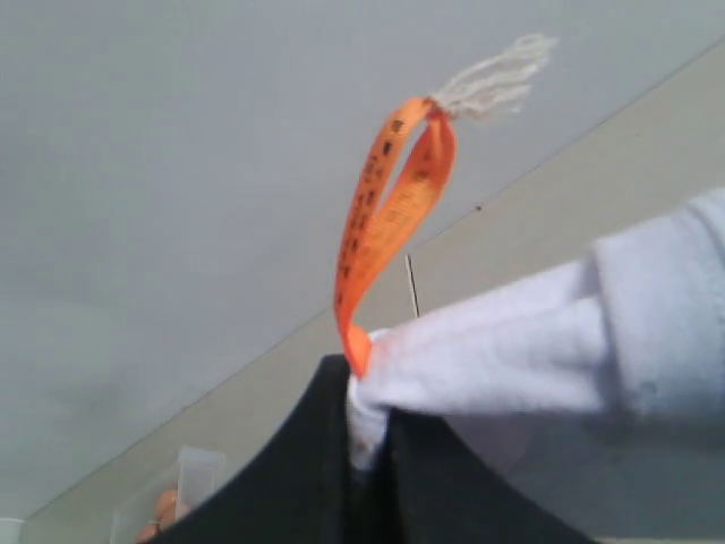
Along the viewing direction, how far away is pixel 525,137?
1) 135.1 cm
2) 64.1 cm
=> 2
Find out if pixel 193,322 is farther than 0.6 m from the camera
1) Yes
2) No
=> 1
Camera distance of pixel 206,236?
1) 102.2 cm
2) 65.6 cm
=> 2
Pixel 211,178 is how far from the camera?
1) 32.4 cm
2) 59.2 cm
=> 2
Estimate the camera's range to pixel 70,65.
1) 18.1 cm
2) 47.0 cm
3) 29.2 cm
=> 2
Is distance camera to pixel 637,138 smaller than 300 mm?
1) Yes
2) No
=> 2
